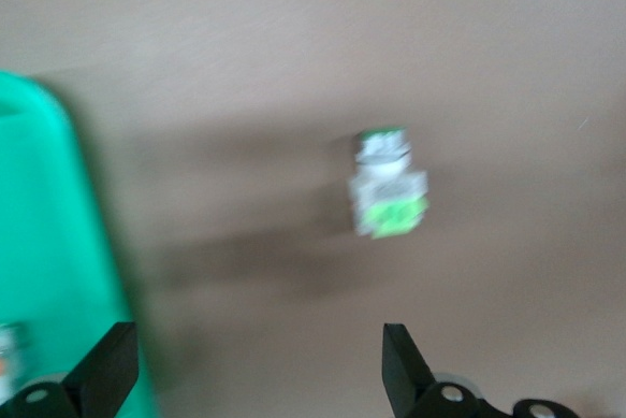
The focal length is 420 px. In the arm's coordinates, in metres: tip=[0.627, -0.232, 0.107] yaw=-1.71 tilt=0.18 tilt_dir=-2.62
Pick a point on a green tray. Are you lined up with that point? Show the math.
Green tray: pixel (25, 254)
Where the gripper would land: (252, 231)
Error right in the image: about -0.142 m
Error up in the image: about -0.006 m
Image right, in the arm's axes = (cos(yaw), sin(yaw)) = (cos(-1.71), sin(-1.71)) = (-0.139, -0.990)
Image up, in the arm's axes = (-sin(yaw), cos(yaw)) = (0.990, -0.139)
Move = error right * image right + error up * image up = -0.142 * (-0.139, -0.990) + (-0.006) * (0.990, -0.139) = (0.014, 0.141) m
Target = tip + move = (0.627, -0.232) + (0.014, 0.141) = (0.641, -0.091) m
Length of the move = sqrt(0.014^2 + 0.141^2) = 0.142 m
Lined up (within 0.02 m)? 0.142 >= 0.02, so no
